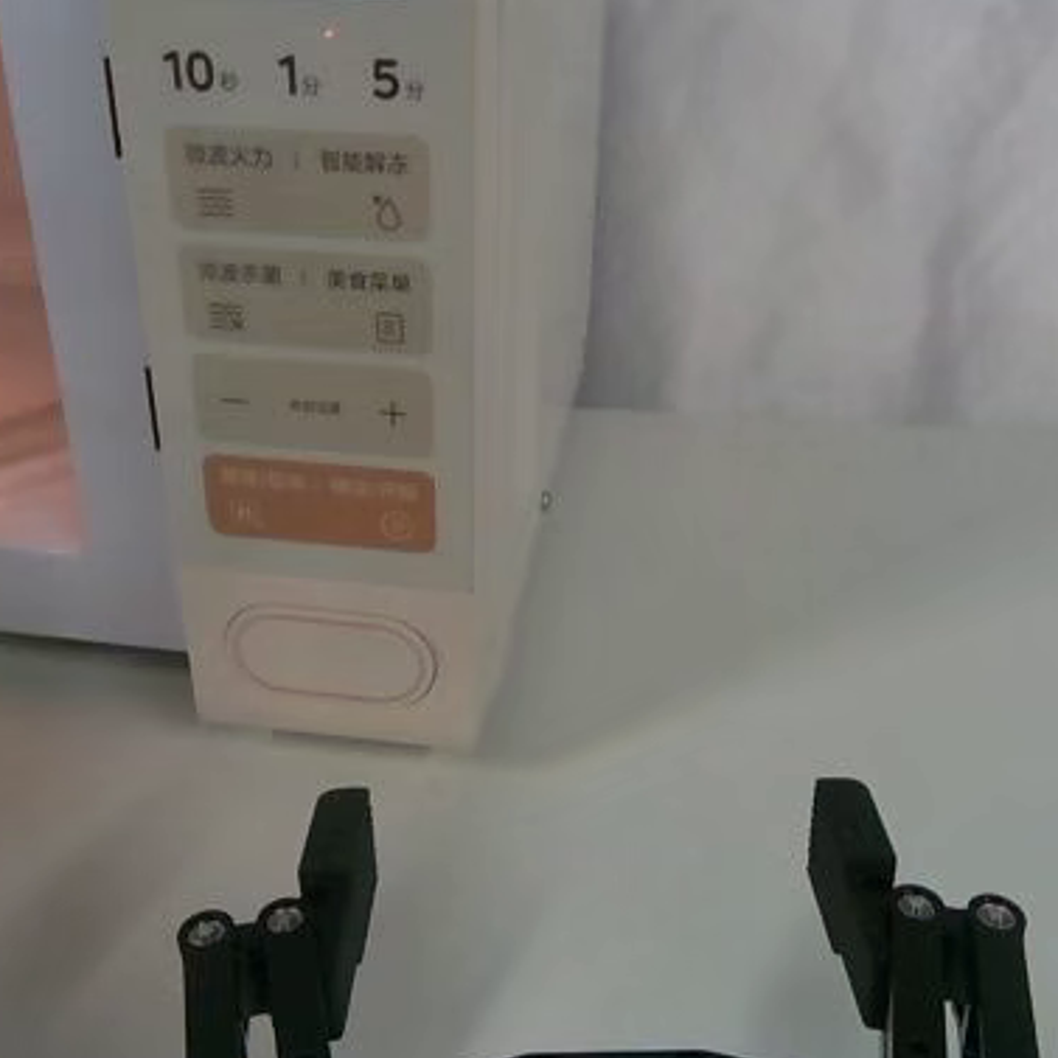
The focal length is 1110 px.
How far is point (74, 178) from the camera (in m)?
0.246
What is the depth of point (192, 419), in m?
0.267
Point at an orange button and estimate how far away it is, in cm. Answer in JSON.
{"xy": [256, 498], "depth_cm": 27.5}
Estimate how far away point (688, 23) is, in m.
0.538
